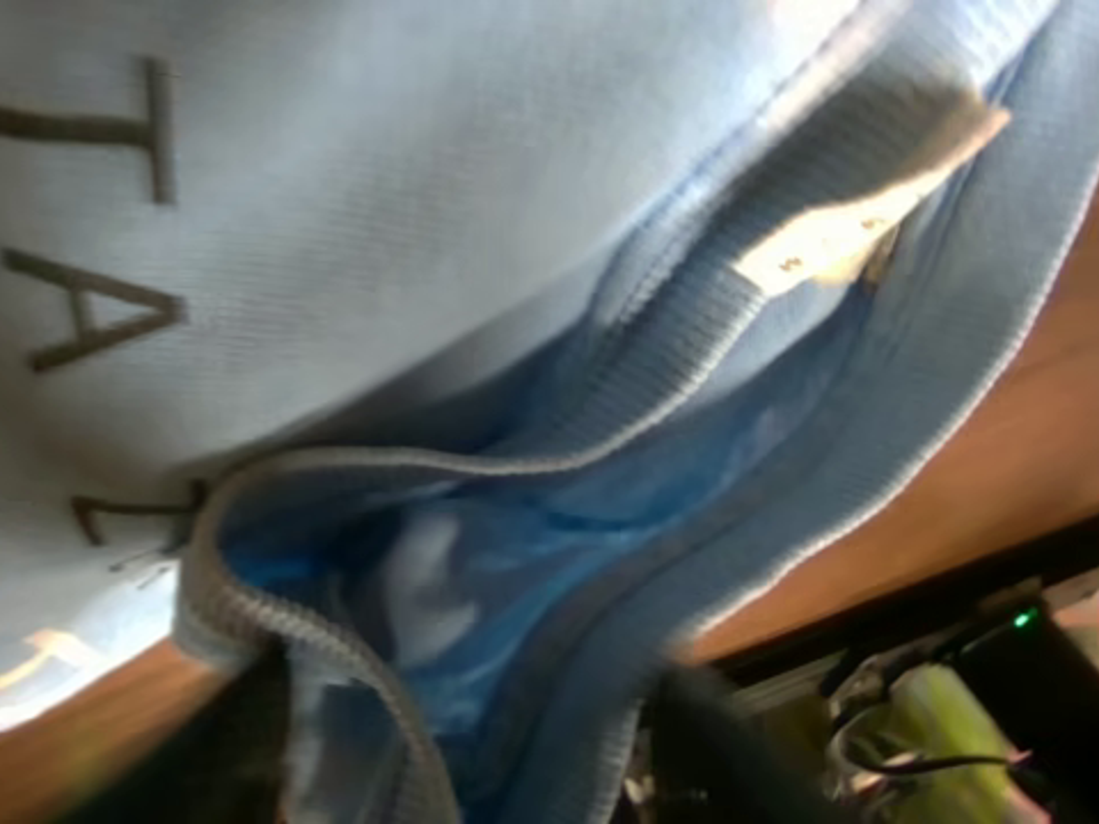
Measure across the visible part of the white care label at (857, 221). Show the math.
Actual size ≈ 3.0 cm
Endpoints: (763, 289), (1007, 115)
Size in the image = √((1007 − 763)² + (289 − 115)²) = 300 px
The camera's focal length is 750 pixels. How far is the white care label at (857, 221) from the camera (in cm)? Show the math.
Depth = focal length × actual size / size in the image = 750 × 3.0 / 300 = 7.5 cm
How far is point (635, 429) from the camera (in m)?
0.089
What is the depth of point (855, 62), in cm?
7.1
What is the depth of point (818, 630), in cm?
41.1
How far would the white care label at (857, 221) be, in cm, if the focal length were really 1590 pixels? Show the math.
Depth = focal length × actual size / size in the image = 1590 × 3.0 / 300 = 15.9 cm
